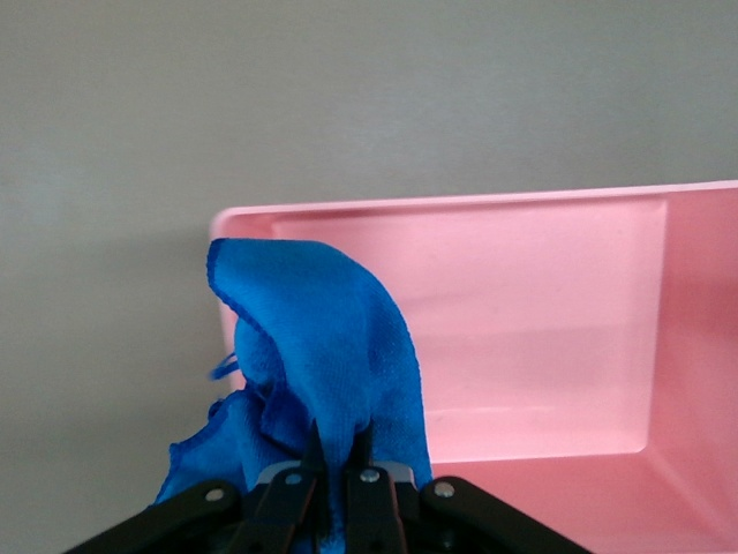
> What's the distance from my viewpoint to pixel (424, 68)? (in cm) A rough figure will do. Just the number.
31
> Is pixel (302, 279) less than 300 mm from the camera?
yep
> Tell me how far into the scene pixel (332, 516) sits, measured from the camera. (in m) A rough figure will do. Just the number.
0.12
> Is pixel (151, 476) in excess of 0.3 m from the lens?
yep
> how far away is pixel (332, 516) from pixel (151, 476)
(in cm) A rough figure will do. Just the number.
34
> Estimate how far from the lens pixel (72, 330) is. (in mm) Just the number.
358
